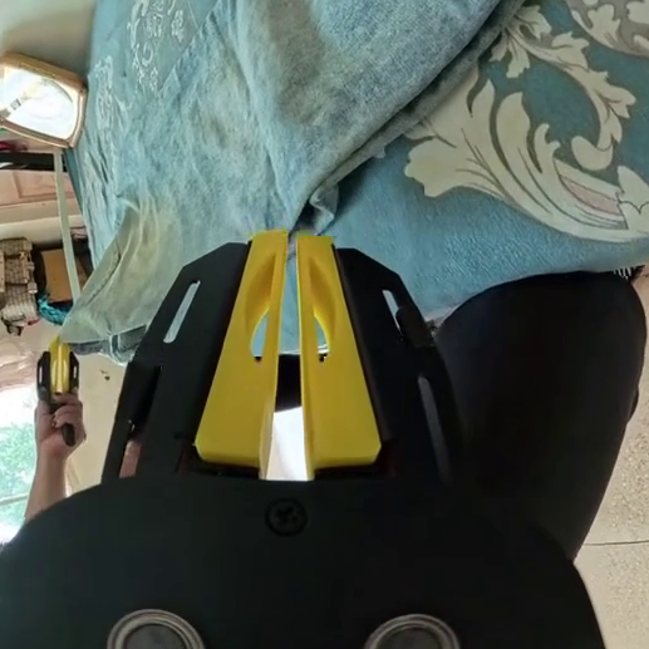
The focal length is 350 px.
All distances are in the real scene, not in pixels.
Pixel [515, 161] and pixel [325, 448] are 15.1 cm apart.
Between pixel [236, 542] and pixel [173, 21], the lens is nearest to pixel [236, 542].
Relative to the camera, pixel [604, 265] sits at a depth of 14.4 cm.
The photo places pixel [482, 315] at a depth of 19.6 cm.
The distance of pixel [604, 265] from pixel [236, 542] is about 18.8 cm.
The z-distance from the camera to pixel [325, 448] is 6.8 cm.
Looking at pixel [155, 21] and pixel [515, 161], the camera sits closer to pixel [515, 161].
